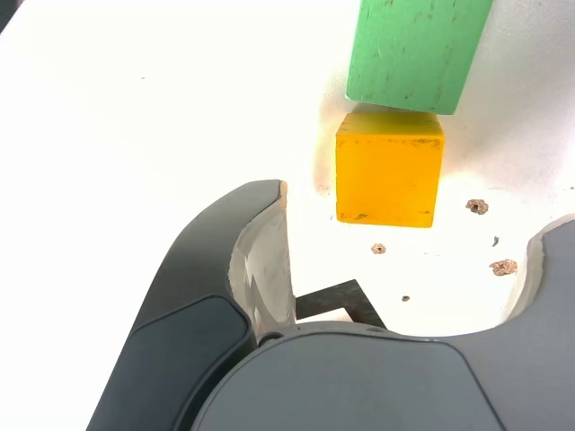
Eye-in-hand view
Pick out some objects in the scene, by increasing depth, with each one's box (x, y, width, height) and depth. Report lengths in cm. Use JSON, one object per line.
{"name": "green wooden block", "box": [346, 0, 146, 114], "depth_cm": 11.6}
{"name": "yellow wooden cube", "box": [336, 112, 109, 115], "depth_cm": 13.6}

